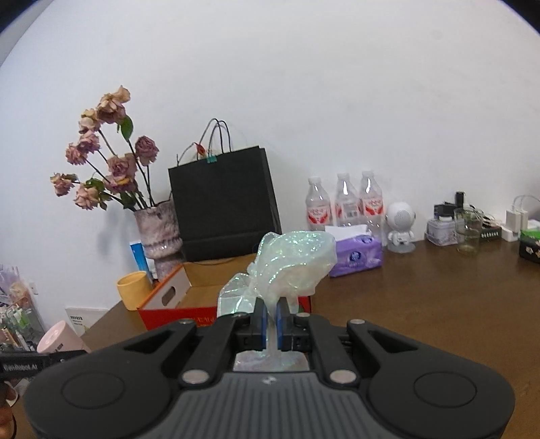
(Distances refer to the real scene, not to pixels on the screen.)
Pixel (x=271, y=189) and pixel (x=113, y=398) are 61.1cm apart.
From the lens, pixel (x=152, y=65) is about 60.6cm away.
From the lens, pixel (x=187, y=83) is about 62.1cm away.
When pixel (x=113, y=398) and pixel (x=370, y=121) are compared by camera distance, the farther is pixel (x=370, y=121).
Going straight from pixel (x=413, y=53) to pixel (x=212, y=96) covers 62.9cm.
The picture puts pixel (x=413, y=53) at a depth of 49.3cm.
